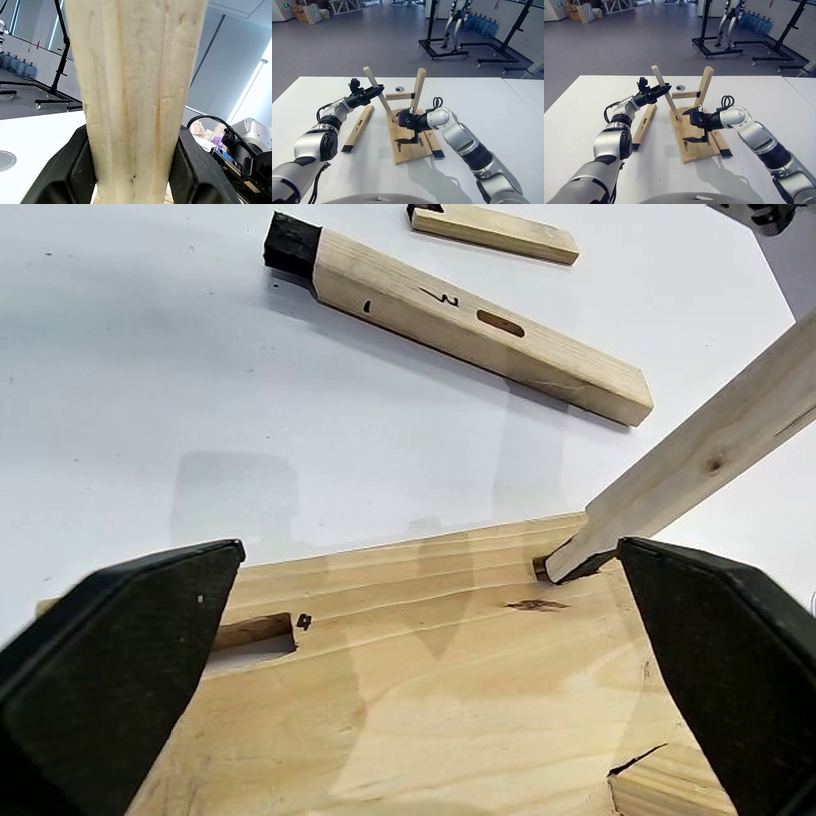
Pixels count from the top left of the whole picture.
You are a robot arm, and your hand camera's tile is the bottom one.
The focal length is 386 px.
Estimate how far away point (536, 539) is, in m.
0.178
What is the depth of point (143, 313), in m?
0.189
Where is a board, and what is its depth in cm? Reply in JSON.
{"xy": [421, 703], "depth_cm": 13.9}
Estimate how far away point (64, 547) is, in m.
0.146
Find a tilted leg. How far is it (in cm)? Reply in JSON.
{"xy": [714, 440], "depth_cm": 11.2}
